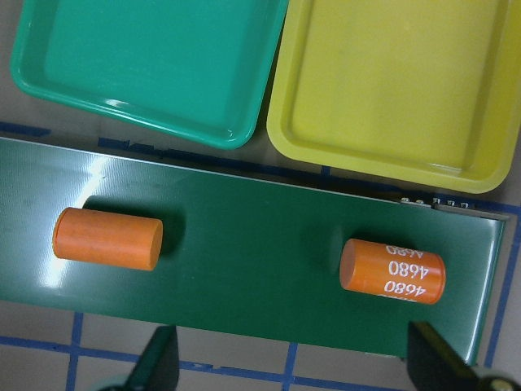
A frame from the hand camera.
**For 'the gripper does not have the orange cylinder @ column 378, row 269 on its ___ side' to be inaccurate in the camera view, which word goes in the blank, left or right?**
Right.

**If this photo were flipped vertically, which side would the shallow yellow plastic tray @ column 396, row 89 be on, left or right?**
Right.

